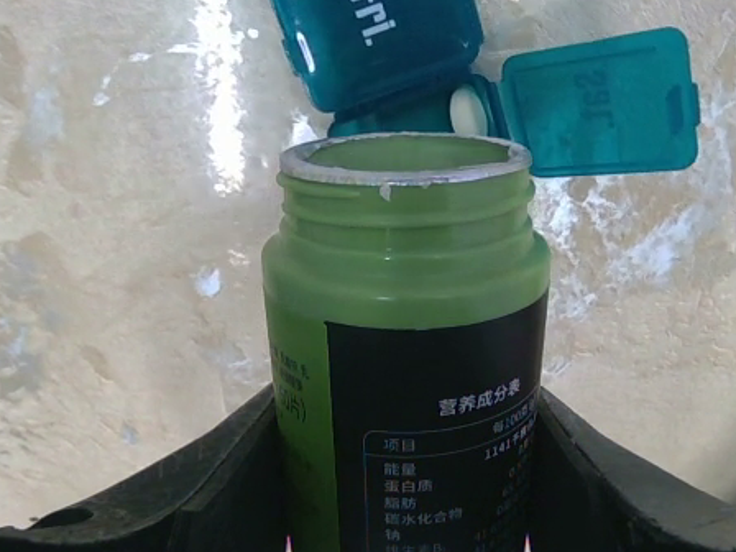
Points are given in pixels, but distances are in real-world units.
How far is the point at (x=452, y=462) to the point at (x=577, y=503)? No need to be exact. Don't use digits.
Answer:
two centimetres
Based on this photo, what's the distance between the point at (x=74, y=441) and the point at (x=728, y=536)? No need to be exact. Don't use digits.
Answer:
twenty-two centimetres
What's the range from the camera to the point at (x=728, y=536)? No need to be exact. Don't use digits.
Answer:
six centimetres
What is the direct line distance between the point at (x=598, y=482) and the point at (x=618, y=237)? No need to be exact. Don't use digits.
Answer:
eleven centimetres
